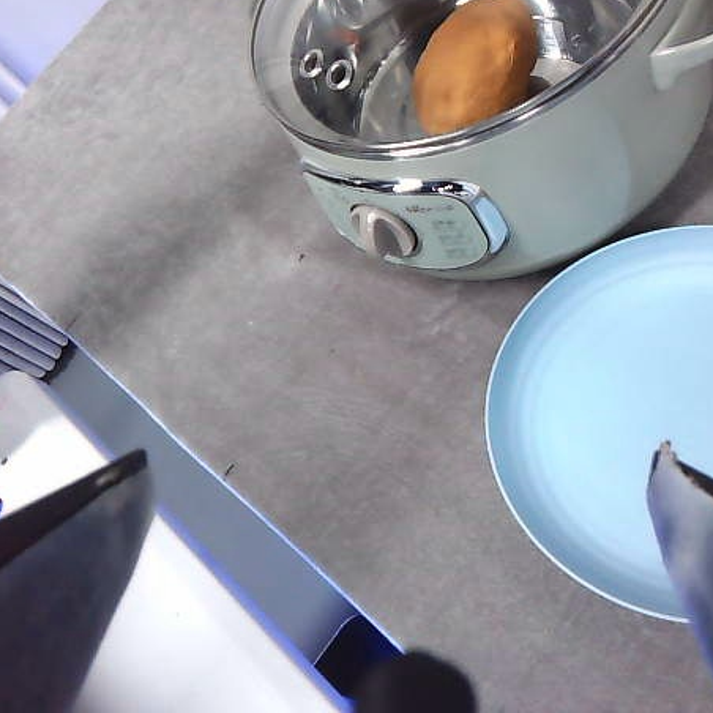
Gripper-frame vertical error to the potato? (Unit: inches) Roughly is fine.

3 up

tcp to the potato along the approach axis, how far
(Unit: inches) Roughly is fine.

12

The potato: left or right of the hand?

right

